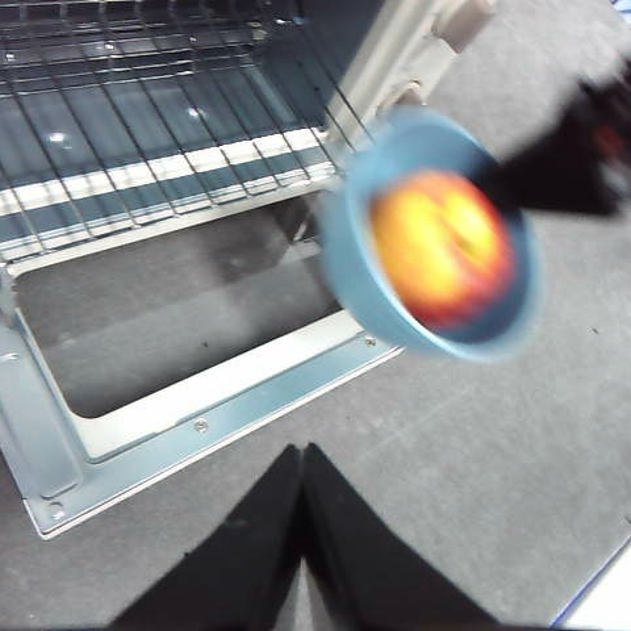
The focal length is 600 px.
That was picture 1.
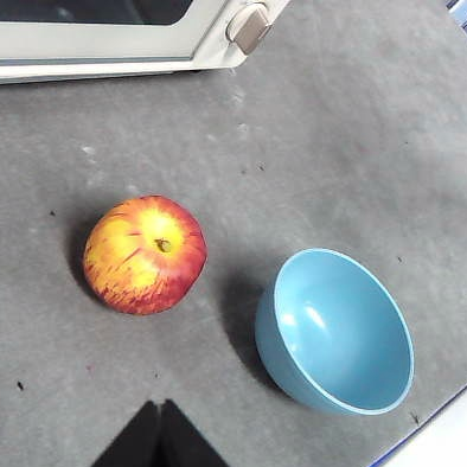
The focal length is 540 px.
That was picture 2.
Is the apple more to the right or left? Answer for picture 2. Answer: Left.
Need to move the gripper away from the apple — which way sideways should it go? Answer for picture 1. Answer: Left.
